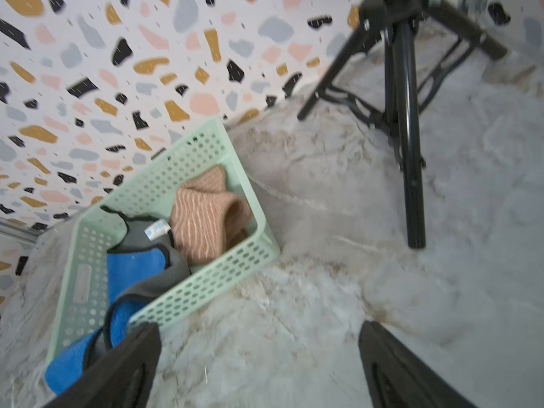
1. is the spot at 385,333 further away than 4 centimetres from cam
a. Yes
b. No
a
